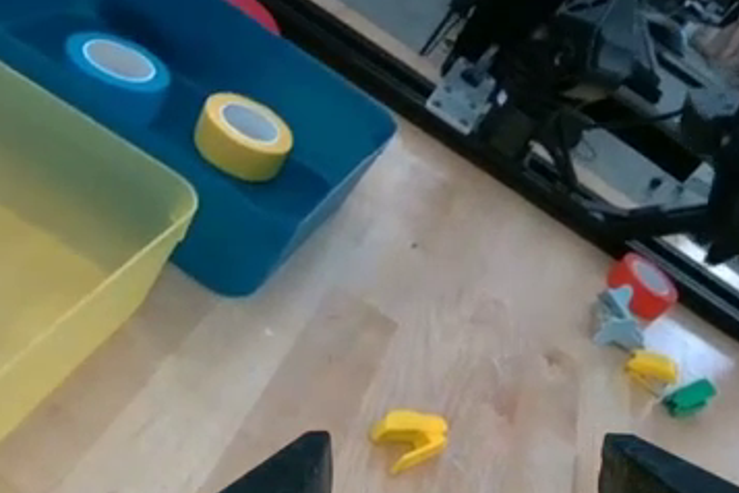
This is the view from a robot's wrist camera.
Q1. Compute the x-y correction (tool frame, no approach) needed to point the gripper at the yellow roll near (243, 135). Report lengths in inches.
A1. 4.4 left, 1.2 up

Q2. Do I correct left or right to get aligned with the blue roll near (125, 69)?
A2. left

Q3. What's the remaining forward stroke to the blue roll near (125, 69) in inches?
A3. 13.7

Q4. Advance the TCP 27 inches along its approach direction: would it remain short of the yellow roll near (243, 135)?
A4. Nope

